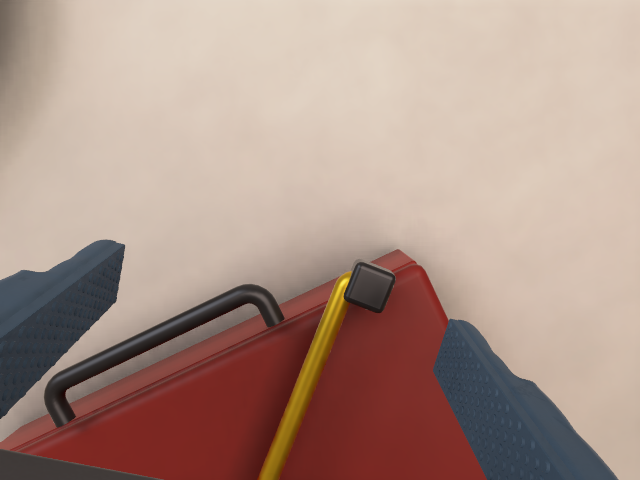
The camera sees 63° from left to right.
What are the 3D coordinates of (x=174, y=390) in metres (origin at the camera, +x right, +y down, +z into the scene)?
(-0.075, 0.078, 0.271)

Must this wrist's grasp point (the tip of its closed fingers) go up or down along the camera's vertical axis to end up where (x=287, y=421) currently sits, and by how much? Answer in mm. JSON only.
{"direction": "down", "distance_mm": 58}

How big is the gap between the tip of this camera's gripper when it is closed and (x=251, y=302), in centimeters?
5.6

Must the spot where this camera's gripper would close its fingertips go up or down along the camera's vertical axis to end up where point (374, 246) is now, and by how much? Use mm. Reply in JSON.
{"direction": "up", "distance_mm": 23}

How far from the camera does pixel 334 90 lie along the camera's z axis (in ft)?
1.08

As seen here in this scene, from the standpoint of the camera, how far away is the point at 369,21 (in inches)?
12.81

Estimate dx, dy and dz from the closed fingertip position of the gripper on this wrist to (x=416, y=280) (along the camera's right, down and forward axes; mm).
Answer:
(63, -7, 59)

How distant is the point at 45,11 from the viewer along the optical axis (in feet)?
1.07

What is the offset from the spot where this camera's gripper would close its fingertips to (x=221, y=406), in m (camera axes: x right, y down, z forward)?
(-0.037, 0.059, 0.065)

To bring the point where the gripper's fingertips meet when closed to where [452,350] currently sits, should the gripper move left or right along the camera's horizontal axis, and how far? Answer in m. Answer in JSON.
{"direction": "right", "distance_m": 0.064}

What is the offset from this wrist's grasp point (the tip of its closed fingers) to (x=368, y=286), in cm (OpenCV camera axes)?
(3.6, -0.6, 3.1)

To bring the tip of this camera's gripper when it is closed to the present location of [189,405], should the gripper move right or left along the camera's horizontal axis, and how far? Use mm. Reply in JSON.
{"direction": "left", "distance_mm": 54}

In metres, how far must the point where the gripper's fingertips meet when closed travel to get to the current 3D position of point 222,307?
0.06

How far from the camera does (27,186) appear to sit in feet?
1.10

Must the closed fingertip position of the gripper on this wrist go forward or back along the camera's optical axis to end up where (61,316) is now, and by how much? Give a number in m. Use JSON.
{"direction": "back", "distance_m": 0.057}

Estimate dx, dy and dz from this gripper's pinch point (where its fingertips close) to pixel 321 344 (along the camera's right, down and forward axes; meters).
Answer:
(0.014, 0.021, 0.036)

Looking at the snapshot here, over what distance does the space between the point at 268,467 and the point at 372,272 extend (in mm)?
106

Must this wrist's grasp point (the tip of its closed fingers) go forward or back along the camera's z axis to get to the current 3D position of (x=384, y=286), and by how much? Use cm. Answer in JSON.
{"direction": "forward", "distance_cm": 3.1}
